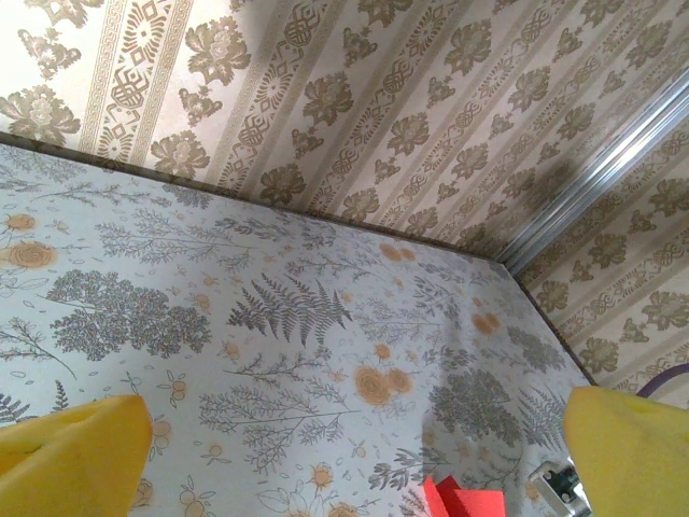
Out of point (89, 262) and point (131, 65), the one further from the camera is point (131, 65).
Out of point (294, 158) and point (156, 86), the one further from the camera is point (294, 158).
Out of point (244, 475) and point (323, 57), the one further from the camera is point (323, 57).
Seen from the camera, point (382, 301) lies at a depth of 56.3 centimetres.
